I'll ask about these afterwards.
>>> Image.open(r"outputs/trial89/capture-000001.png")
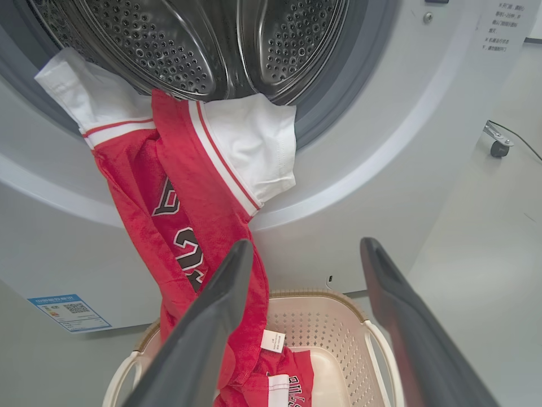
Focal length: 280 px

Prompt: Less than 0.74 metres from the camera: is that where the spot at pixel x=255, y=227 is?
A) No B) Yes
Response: B

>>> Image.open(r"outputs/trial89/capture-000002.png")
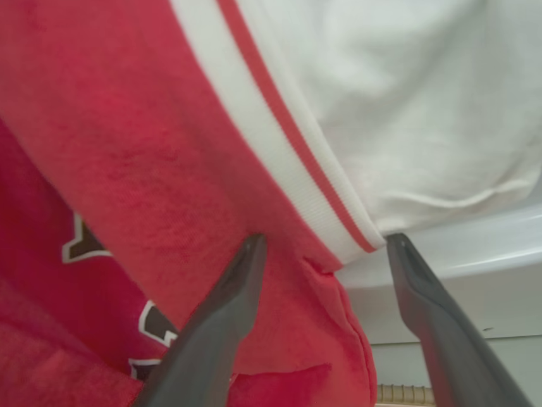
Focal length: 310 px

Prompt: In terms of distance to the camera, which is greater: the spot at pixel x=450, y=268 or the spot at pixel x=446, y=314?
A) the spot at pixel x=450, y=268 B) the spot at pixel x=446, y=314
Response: A

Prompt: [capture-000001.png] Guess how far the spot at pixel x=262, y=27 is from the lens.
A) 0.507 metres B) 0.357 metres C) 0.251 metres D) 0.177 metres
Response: A

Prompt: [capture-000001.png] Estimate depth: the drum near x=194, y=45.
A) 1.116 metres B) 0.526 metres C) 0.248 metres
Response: B

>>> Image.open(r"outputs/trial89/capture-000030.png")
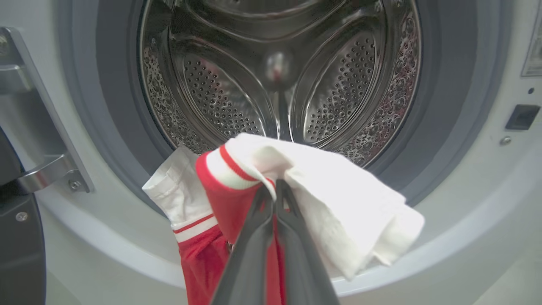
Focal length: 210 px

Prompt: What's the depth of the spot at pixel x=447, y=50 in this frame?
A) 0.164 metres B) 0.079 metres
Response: A

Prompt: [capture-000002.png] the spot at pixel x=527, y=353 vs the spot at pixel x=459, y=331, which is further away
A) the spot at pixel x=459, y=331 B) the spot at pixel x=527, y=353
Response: B

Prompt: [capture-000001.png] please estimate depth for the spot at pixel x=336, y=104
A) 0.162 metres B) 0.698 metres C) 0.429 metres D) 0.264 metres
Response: D

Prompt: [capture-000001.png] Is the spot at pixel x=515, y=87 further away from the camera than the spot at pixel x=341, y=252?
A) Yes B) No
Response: A

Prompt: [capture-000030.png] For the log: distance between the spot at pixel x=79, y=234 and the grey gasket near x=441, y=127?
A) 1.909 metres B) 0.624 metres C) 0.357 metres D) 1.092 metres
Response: C

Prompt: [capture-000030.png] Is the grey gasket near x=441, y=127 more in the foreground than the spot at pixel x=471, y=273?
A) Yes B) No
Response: A

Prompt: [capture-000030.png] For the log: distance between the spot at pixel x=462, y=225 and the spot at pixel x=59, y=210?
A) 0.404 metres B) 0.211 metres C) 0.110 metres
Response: A

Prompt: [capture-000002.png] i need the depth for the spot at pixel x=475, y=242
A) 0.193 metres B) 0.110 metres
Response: B

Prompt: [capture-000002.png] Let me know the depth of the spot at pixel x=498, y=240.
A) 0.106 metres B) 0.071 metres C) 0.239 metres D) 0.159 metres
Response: A

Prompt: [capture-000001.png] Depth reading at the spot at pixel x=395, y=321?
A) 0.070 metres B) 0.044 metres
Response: A

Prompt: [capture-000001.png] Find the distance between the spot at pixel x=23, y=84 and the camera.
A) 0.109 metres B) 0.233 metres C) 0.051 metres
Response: B

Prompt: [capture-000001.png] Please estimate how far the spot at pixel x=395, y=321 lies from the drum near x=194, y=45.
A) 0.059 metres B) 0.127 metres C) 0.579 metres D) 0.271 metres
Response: C

